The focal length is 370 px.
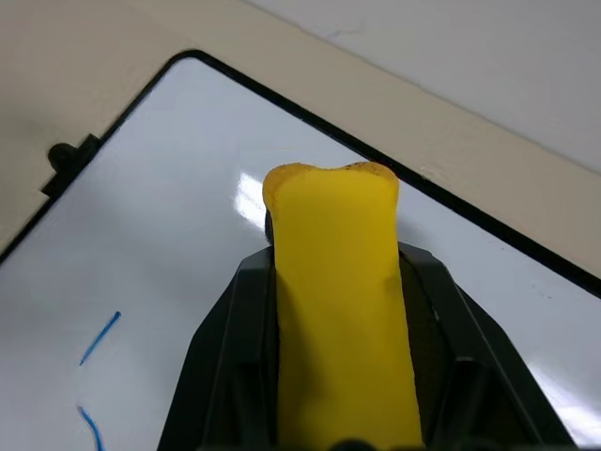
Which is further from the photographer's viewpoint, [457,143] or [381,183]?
[457,143]

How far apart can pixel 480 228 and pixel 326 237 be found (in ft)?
0.220

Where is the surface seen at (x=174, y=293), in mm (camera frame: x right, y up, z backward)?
(-47, -26, -141)

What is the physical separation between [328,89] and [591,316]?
124mm

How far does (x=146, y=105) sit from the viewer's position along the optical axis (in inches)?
6.71

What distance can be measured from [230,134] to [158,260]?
0.193 feet

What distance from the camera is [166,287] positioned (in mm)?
143

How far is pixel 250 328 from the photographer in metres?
0.067

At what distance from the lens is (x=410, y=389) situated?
76 millimetres

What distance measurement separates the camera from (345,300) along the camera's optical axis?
0.081 m

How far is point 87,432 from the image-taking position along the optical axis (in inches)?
5.27

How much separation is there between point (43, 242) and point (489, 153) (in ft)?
0.623

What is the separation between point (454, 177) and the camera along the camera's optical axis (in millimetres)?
137

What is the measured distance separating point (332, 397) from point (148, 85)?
162 millimetres

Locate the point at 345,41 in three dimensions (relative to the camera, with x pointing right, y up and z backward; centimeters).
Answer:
(2.3, 8.5, -17.1)

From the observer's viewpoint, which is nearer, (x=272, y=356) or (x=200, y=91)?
(x=272, y=356)

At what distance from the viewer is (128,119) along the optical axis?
170mm

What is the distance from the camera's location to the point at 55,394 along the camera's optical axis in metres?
0.141

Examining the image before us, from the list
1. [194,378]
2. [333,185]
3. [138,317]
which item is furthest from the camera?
[138,317]

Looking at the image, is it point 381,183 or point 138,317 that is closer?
point 381,183

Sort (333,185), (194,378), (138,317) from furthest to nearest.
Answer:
(138,317) > (333,185) > (194,378)

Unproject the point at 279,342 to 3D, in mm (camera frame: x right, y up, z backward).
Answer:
(-4, -26, -80)

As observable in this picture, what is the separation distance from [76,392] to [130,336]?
0.029 meters
